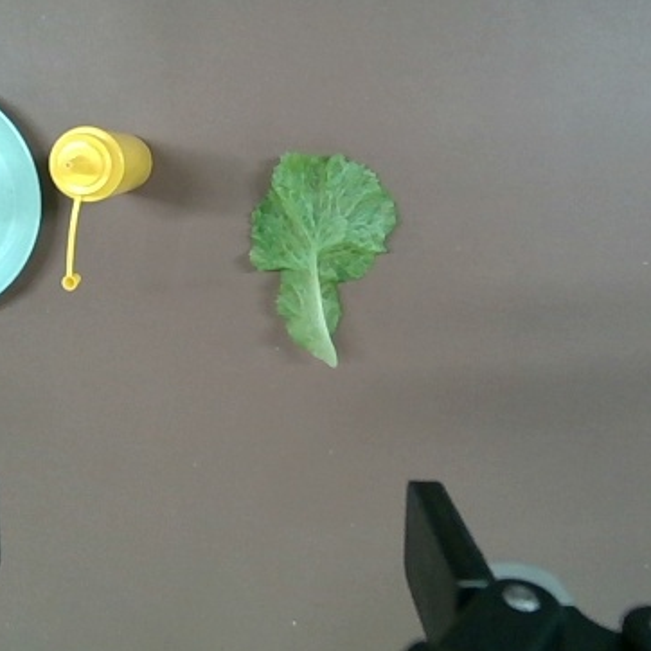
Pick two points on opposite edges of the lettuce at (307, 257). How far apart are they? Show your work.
Actual span: about 14.3 cm
Edges: (281, 319), (349, 161)
Span in the image = sqrt((349 - 281)^2 + (319 - 161)^2) = 172 px
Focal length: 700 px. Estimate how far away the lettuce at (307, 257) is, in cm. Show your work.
Depth = focal length * actual span / span in the image = 700 * 14.3 / 172 = 58.2 cm
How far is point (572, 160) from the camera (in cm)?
57.7
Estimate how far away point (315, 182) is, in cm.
56.4
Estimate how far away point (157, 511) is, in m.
0.623
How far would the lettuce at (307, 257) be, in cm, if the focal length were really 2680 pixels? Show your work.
Depth = focal length * actual span / span in the image = 2680 * 14.3 / 172 = 222.8 cm
